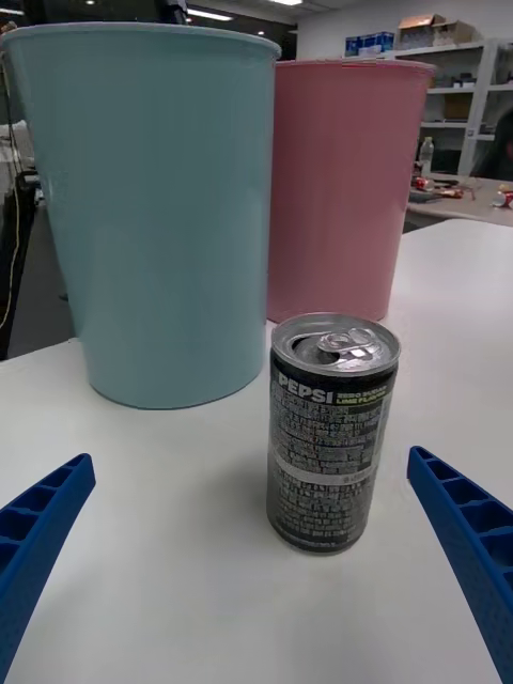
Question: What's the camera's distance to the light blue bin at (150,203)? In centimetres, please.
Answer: About 22.9 centimetres.

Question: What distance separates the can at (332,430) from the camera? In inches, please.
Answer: About 6.4 inches.

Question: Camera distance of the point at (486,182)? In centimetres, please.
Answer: About 211.5 centimetres.

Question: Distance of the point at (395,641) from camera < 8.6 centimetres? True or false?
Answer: False.

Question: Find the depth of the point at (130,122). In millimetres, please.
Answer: About 207 millimetres.

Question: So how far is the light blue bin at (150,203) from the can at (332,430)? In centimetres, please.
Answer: About 15.6 centimetres.

